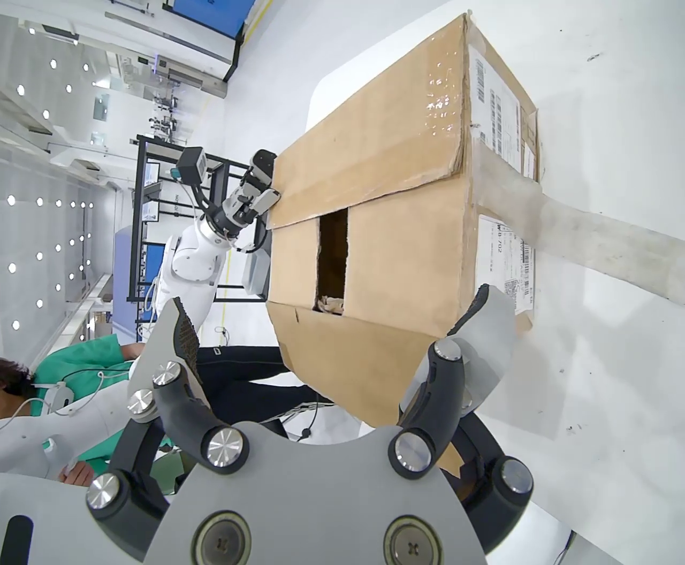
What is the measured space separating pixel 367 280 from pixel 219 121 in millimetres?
5123

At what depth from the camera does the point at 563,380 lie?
22.9cm

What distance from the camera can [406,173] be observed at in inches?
8.15

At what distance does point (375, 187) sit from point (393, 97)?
80 millimetres

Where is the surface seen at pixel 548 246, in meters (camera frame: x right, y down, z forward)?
(0.230, -0.029, 0.246)

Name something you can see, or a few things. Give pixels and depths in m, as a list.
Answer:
- box (406,258): 0.207 m

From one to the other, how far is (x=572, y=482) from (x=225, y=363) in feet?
3.531

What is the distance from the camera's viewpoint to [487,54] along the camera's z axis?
0.180 meters

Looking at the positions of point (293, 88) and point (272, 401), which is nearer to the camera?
point (272, 401)

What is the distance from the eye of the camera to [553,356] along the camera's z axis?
238 mm

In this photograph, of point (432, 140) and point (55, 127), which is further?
point (55, 127)

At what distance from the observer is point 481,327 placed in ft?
0.282

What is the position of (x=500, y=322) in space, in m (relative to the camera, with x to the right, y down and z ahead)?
(0.062, 0.017, 0.086)

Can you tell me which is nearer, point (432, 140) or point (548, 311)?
point (432, 140)

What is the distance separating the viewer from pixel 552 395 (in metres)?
0.237

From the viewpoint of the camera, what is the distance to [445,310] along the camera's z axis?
0.177m

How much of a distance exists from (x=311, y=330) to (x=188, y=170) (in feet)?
0.997

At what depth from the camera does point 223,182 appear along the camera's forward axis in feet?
4.358
